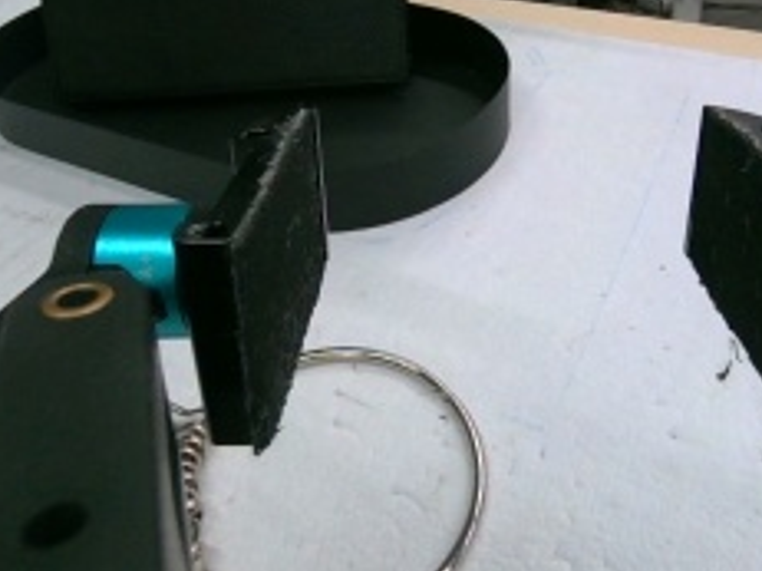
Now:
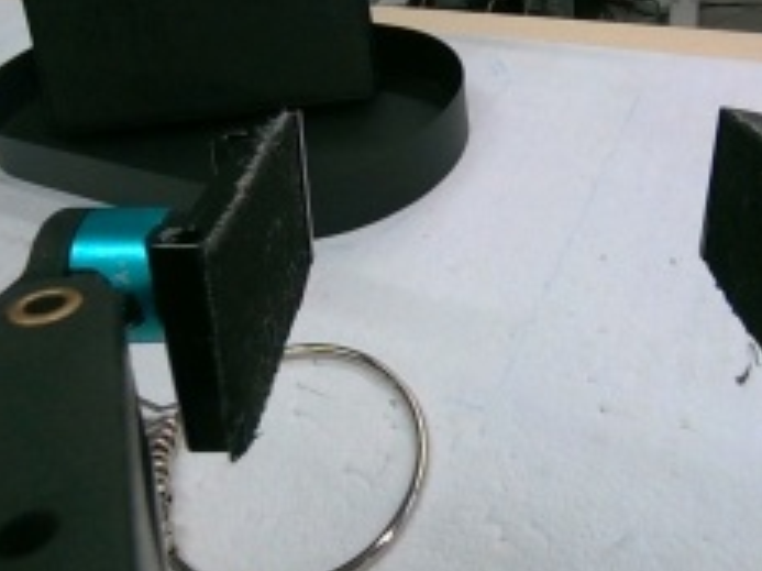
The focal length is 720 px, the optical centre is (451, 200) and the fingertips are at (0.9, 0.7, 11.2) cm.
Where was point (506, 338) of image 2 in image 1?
[563, 351]
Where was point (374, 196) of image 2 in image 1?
[411, 188]
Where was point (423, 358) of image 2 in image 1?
[474, 369]
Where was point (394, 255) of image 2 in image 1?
[436, 254]
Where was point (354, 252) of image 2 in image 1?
[392, 248]
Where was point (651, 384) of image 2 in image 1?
[725, 410]
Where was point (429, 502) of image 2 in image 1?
[489, 532]
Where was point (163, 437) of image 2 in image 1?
[191, 444]
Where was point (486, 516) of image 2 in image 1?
[554, 551]
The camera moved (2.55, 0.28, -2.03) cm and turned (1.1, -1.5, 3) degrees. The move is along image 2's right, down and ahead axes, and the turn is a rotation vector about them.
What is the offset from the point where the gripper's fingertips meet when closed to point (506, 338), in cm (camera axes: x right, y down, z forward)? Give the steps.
Match in image 1: (563, 351)
Lens distortion: small
Without the rotation = (563, 351) rotated by (-1.1, 1.5, -3) degrees = (591, 360)
Disparity in x = 591 - 506 = 85 px
Pixels from centre = 591 - 451 = 140 px
Depth = (focal length * move right - pixels from centre * move ahead) / disparity = (720 * 2.55 - 140 * (-2.03)) / 85 = (1836 - (-284.2)) / 85 = 2120.2 / 85 = 24.9 cm
Right of the camera = (x - centre x) * depth / focal length = (506 - 451) * 24.9 / 720 = 1.9 cm
Down from the camera = (y - centre y) * depth / focal length = (338 - 200) * 24.9 / 720 = 4.8 cm
Offset = (right, down, depth) - fingertips = (1.9, 4.8, 24.9) - (0.9, 0.7, 11.2) = (1.0, 4.1, 13.7) cm
Between the fingers? no
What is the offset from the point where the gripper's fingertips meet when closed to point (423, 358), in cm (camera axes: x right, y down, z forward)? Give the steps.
Match in image 1: (474, 369)
Lens distortion: small
Without the rotation = (474, 369) rotated by (-1.1, 1.5, -3) degrees = (502, 382)
Disparity in x = 502 - 423 = 79 px
Pixels from centre = 502 - 451 = 51 px
Depth = (focal length * move right - pixels from centre * move ahead) / disparity = (720 * 2.55 - 51 * (-2.03)) / 79 = (1836 - (-103.53)) / 79 = 1939.53 / 79 = 24.6 cm
Right of the camera = (x - centre x) * depth / focal length = (423 - 451) * 24.6 / 720 = -1.0 cm
Down from the camera = (y - centre y) * depth / focal length = (358 - 200) * 24.6 / 720 = 5.4 cm
Offset = (right, down, depth) - fingertips = (-1.0, 5.4, 24.6) - (0.9, 0.7, 11.2) = (-1.9, 4.7, 13.4) cm
Between the fingers? no
